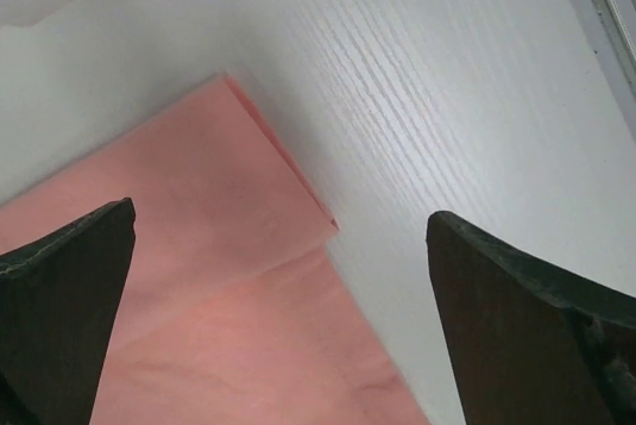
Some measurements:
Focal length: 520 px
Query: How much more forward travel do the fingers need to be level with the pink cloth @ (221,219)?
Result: 0.051 metres forward.
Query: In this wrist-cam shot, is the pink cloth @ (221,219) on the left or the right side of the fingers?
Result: Left for the pink cloth @ (221,219).
